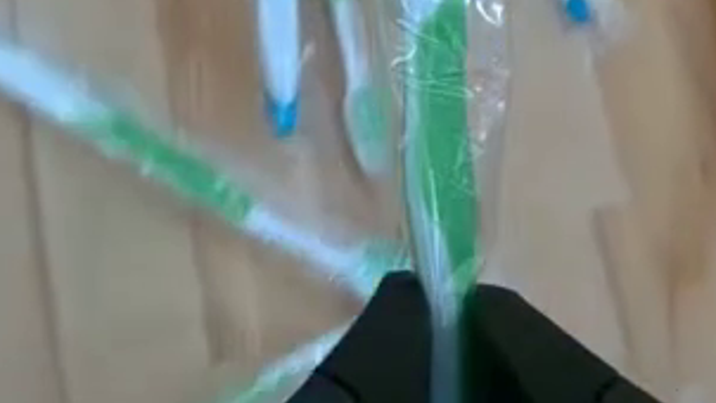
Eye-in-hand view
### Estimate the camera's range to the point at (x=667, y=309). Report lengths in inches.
That's 12.1 inches.

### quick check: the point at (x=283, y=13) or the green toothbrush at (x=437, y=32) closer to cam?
the green toothbrush at (x=437, y=32)

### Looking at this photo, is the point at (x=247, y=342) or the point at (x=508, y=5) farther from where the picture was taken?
That would be the point at (x=508, y=5).

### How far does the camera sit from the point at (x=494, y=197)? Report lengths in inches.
I'd say 11.5 inches.

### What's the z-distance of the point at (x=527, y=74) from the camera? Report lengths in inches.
About 12.1 inches from the camera.

